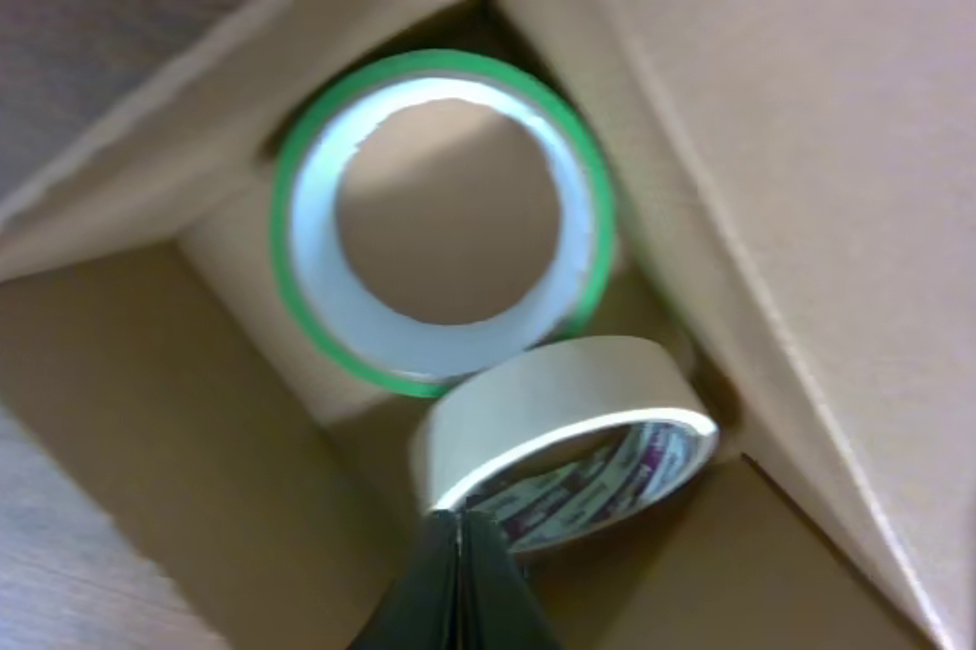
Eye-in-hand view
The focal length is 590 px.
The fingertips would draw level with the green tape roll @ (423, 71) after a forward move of 3.6 inches.
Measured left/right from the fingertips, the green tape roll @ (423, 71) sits 0.4 inches left.
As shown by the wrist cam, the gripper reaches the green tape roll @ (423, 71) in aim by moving up.
